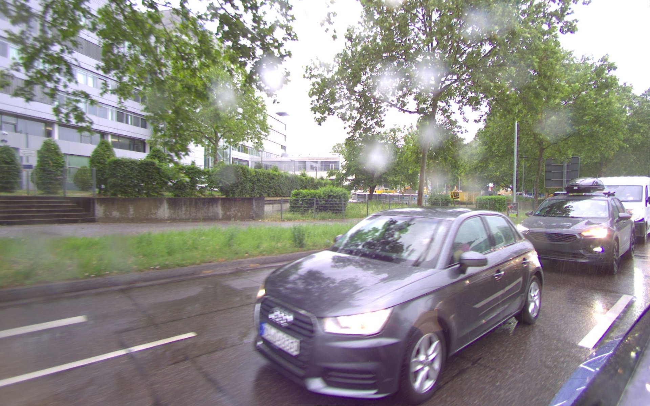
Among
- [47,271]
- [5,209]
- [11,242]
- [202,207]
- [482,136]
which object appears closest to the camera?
[47,271]

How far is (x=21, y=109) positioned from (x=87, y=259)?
42.3m

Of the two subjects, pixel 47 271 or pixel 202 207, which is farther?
pixel 202 207

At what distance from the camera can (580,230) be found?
6.85 meters

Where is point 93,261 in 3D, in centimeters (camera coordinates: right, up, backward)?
(-443, -116, -655)

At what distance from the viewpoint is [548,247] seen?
7.14 metres

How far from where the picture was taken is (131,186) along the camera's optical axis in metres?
15.9

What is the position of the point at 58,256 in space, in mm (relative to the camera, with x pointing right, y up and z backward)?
(-5691, -1201, -7298)

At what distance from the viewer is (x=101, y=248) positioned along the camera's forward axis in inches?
333

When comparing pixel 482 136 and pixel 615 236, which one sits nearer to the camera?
pixel 615 236

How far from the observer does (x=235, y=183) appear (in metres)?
19.5

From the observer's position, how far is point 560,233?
6.98 metres

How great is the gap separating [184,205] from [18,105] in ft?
110

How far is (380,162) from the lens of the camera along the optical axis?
115 feet

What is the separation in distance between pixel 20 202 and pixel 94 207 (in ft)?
8.95

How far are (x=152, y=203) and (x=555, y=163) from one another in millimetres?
33414

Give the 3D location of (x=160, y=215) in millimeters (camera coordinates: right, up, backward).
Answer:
(-7890, -789, -16551)

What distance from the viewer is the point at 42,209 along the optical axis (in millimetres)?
14038

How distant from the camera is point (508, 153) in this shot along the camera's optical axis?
25817 millimetres

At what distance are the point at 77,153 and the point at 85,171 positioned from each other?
27047 mm

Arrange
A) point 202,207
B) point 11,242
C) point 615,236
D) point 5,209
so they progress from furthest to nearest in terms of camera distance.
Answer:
point 202,207
point 5,209
point 11,242
point 615,236

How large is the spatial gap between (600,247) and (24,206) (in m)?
19.2

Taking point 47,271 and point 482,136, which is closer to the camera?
point 47,271
